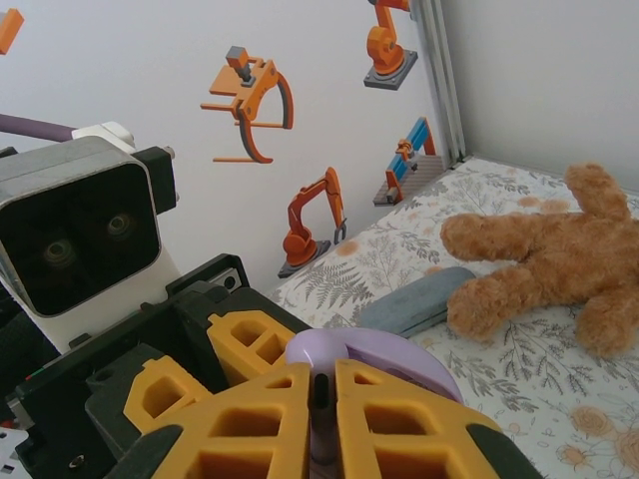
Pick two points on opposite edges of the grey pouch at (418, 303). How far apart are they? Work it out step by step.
Actual size: about 5.9 cm
Endpoints: (409, 284), (429, 326)
Size in the image = sqrt((429 - 409)^2 + (326 - 284)^2) = 47 px
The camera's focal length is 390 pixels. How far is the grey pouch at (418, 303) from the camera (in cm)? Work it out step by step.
Depth = focal length * actual size / size in the image = 390 * 5.9 / 47 = 49.0 cm
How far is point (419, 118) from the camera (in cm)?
80.3
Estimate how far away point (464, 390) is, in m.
0.421
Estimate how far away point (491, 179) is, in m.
0.713
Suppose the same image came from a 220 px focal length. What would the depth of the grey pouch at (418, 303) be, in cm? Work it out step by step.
Depth = focal length * actual size / size in the image = 220 * 5.9 / 47 = 27.6 cm
